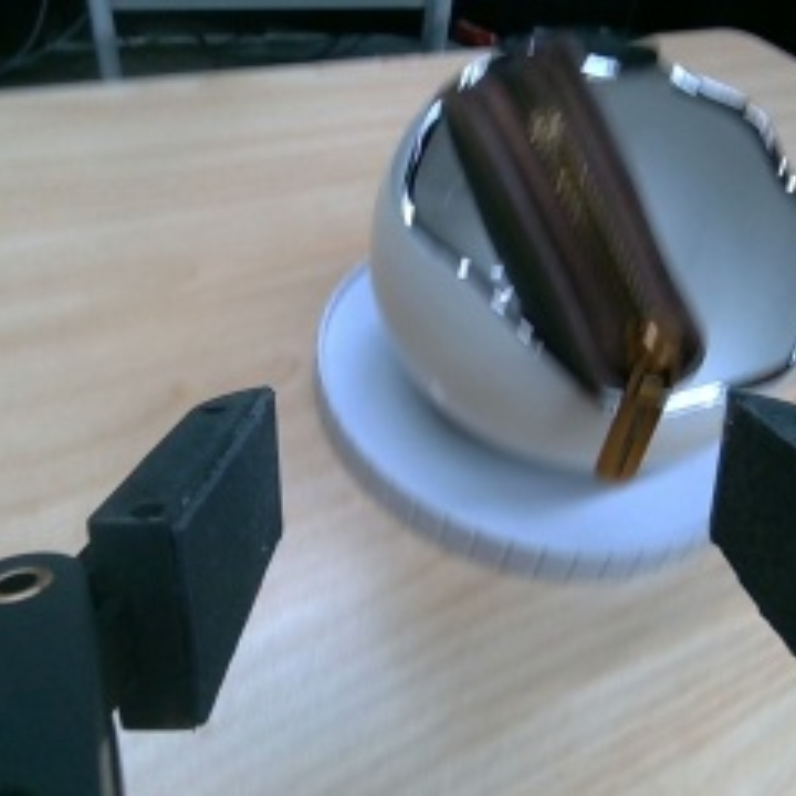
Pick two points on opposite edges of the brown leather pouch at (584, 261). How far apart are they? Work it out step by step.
Actual span ≈ 9.0 cm
Edge pixels: (501, 61), (654, 426)
Span in pixels = √((654 - 501)² + (426 - 61)²) = 396 px
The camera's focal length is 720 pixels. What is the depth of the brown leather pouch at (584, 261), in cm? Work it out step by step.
Distance = focal length · actual span / span in pixels = 720 · 9.0 / 396 = 16.4 cm
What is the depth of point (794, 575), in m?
0.082
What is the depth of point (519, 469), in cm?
23.2
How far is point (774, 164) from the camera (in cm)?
22.8
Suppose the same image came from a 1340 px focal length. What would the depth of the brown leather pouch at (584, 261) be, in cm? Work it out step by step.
Distance = focal length · actual span / span in pixels = 1340 · 9.0 / 396 = 30.5 cm
